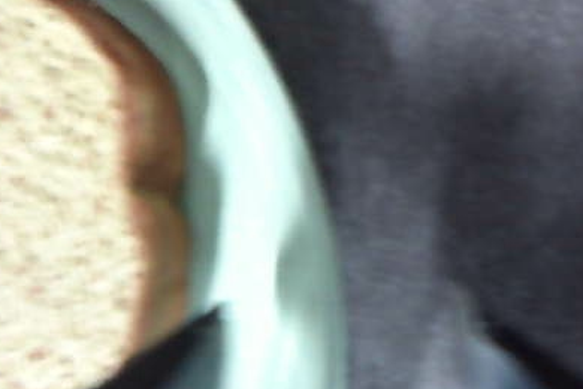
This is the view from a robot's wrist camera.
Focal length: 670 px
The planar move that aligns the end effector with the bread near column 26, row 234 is 2.7 inches left and 0.4 inches up.
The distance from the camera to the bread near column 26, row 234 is 5.8 inches.
